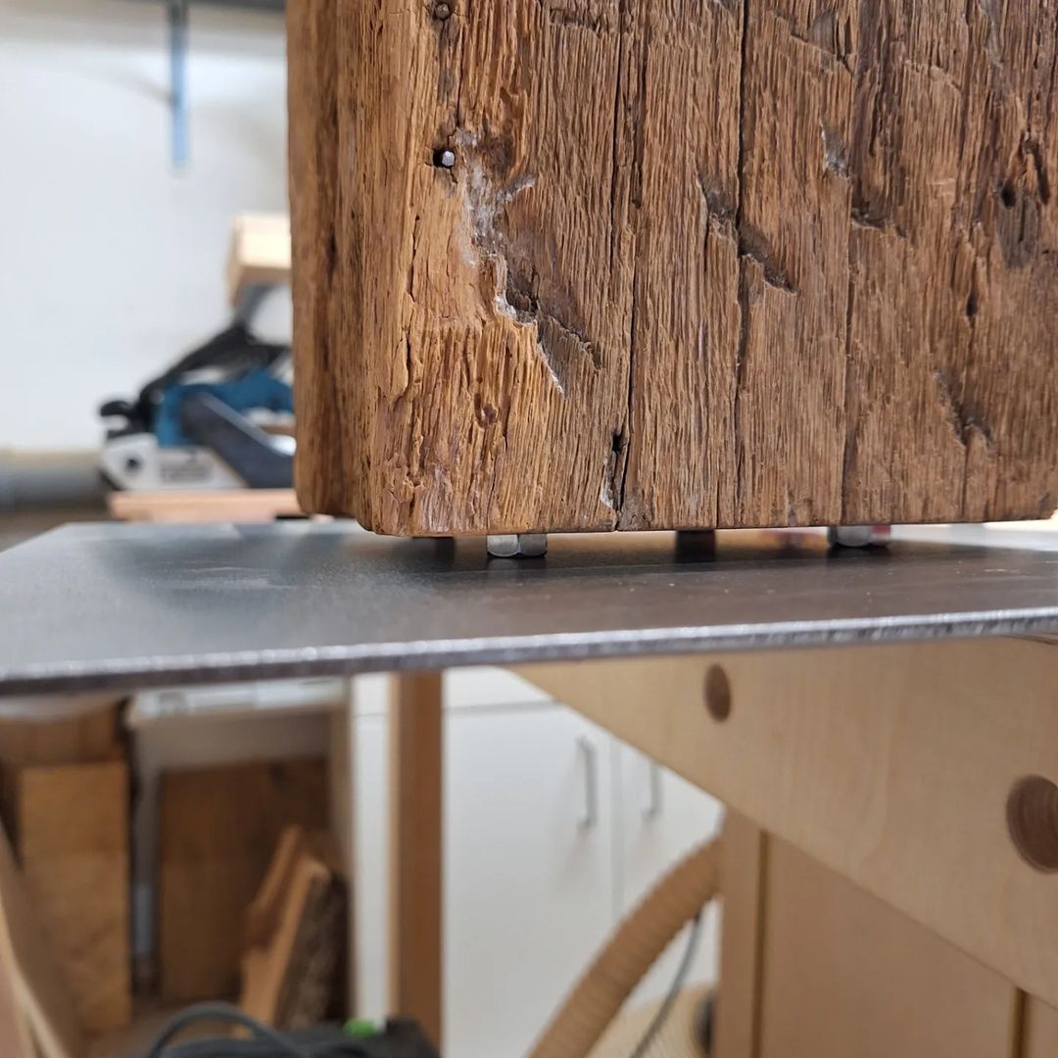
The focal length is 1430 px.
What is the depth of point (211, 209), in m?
3.089
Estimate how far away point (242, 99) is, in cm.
310.8
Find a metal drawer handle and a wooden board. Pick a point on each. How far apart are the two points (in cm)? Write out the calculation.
Metal drawer handle: pixel (590, 783), depth: about 253.0 cm
Wooden board: pixel (414, 850), depth: about 203.1 cm
Difference across the image: about 26.9 cm
Depth difference = 253.0 - 203.1 = 49.9 cm
Total distance = sqrt(difference across the image^2 + depth difference^2) = sqrt(26.9^2 + 49.9^2) = 56.7 cm
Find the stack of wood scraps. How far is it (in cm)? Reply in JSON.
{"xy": [296, 936], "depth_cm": 252.4}
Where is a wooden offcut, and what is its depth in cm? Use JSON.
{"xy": [81, 880], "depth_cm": 273.2}
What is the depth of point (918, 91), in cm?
129.3
